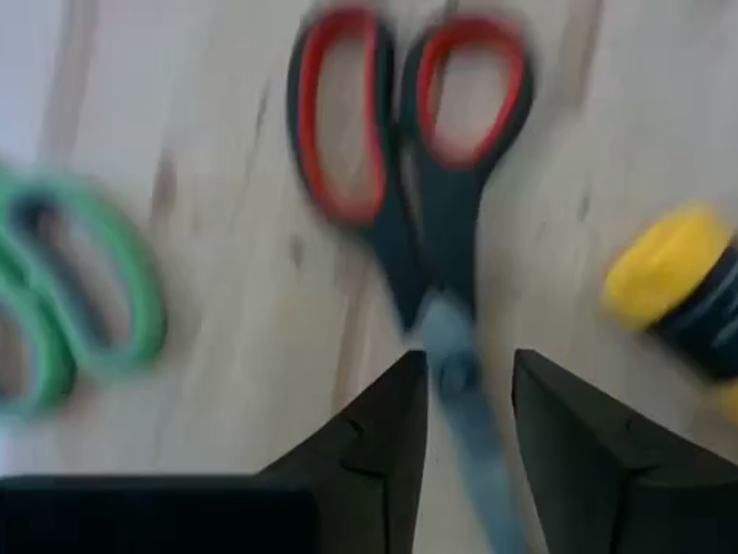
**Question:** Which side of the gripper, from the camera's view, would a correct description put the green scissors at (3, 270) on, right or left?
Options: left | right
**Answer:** left

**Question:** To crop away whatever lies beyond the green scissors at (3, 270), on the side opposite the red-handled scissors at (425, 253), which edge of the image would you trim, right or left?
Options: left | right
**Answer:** left

